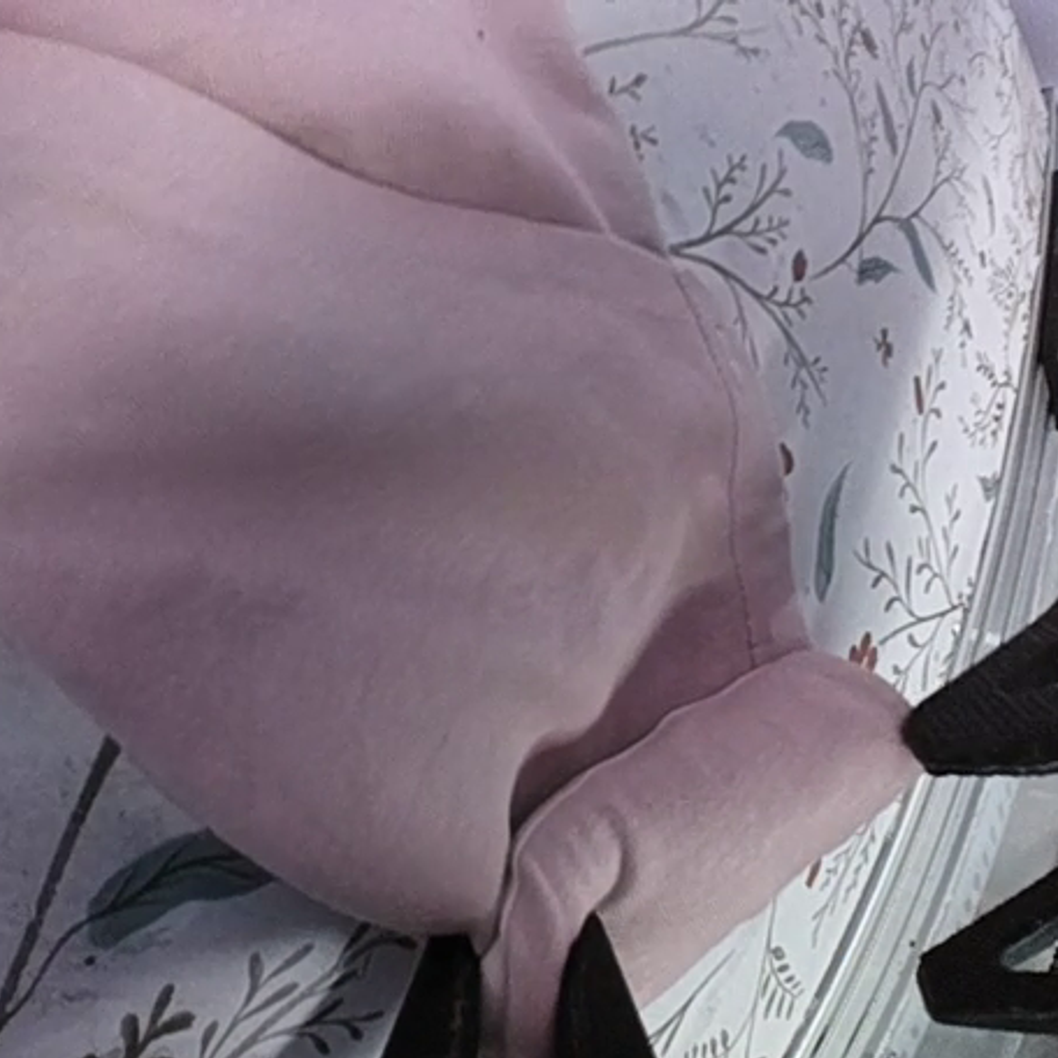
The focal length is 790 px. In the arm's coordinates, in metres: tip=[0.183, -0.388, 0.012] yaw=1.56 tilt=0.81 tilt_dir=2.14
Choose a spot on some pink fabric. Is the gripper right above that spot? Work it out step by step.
Pink fabric: pixel (277, 353)
Going straight down, the gripper lands at: (471, 919)
Error right in the image ≈ -0.031 m
Error up in the image ≈ 0.071 m
Image right, in the arm's axes = (cos(yaw), sin(yaw)) = (cos(1.56), sin(1.56)) = (0.011, 1.000)
Image up, in the arm's axes = (-sin(yaw), cos(yaw)) = (-1.000, 0.011)
Move = error right × image right + error up × image up = -0.031 × (0.011, 1.000) + 0.071 × (-1.000, 0.011) = (-0.071, -0.030) m
New position = tip + move = (0.183, -0.388) + (-0.071, -0.030) = (0.112, -0.418) m
Length of the move = √((-0.071)² + (-0.030)²) = 0.077 m
Lined up (within 0.02 m)? 0.077 ≥ 0.02, so no
